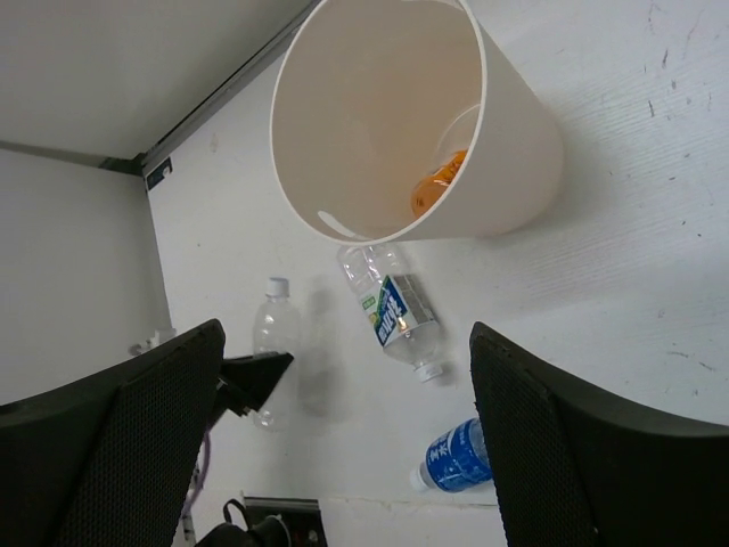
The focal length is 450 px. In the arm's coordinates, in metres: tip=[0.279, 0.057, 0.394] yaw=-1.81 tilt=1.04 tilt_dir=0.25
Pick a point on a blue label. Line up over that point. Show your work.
Blue label: pixel (391, 307)
Going straight down, the gripper lands at: (595, 290)
Error right in the picture ≈ -0.206 m
Error up in the picture ≈ -0.025 m
Picture right, in the arm's axes = (cos(yaw), sin(yaw)) = (cos(-1.81), sin(-1.81)) = (-0.237, -0.972)
Picture up, in the arm's axes = (-sin(yaw), cos(yaw)) = (0.972, -0.237)
Move = error right · picture right + error up · picture up = -0.206 · (-0.237, -0.972) + (-0.025) · (0.972, -0.237) = (0.025, 0.206) m
New position = tip + move = (0.279, 0.057) + (0.025, 0.206) = (0.304, 0.263) m
Distance to move = √(0.025² + 0.206²) = 0.208 m
Lined up before moving (within 0.02 m)? 0.208 ≥ 0.02, so no
